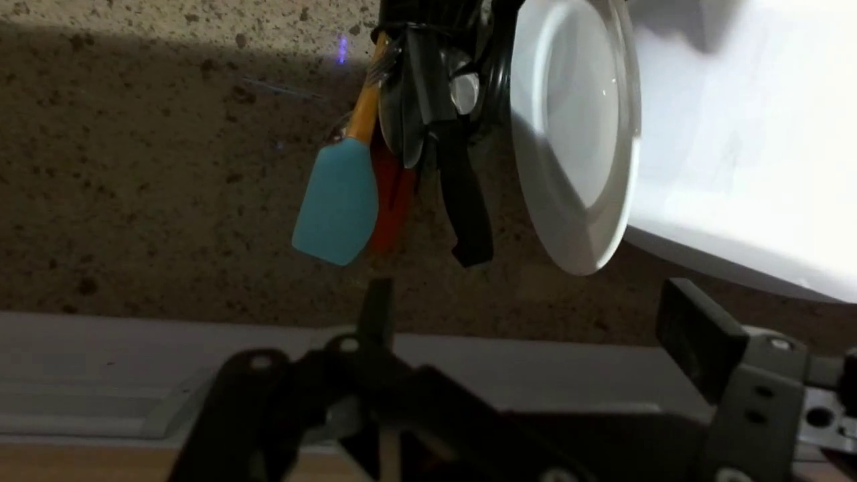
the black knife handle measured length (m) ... 0.107
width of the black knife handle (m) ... 0.029
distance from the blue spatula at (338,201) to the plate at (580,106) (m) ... 0.184
